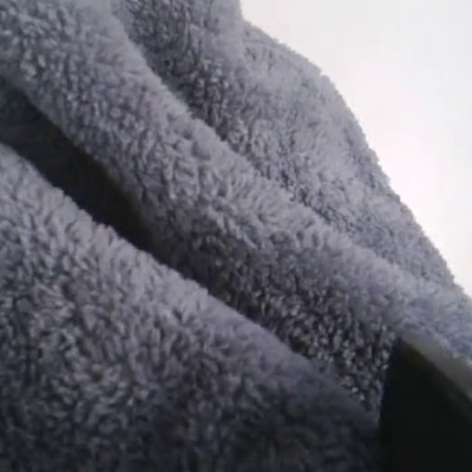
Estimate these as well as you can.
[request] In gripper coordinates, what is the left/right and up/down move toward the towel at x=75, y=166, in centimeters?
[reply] 2.4 centimeters to the left, 3.4 centimeters up.
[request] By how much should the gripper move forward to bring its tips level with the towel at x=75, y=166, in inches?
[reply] Around 1.8 inches.
